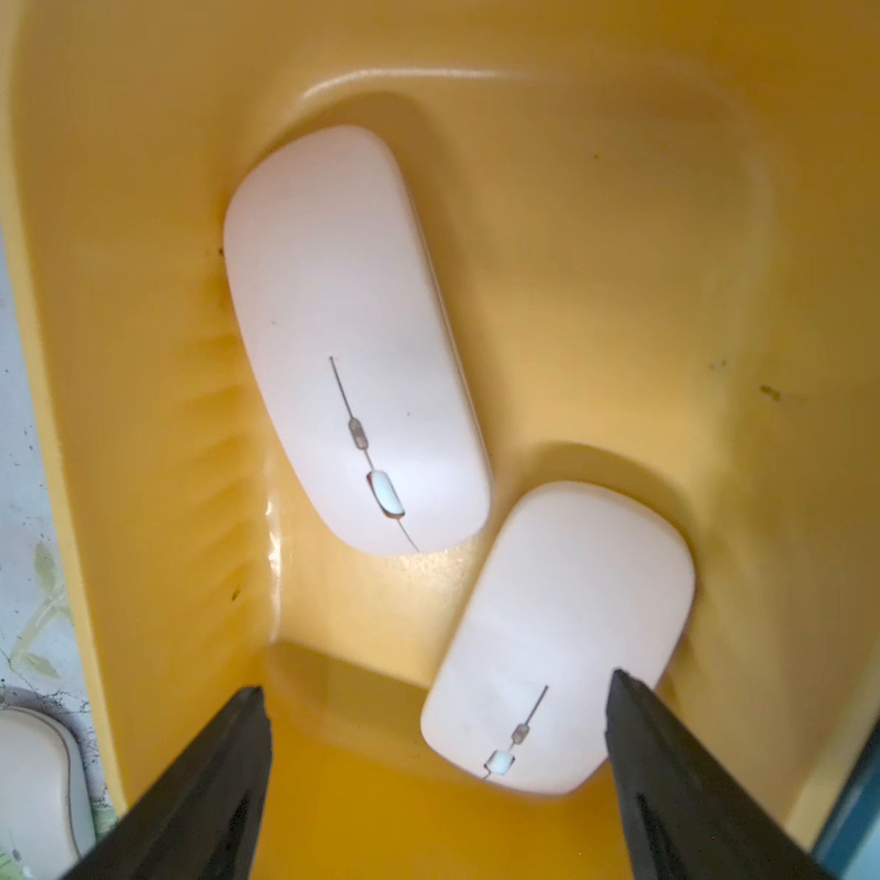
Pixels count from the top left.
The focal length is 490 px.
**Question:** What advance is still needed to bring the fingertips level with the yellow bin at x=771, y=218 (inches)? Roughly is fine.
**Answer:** I'd say 2 inches.

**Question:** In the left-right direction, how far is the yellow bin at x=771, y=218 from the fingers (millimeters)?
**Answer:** It comes to 73 millimeters right.

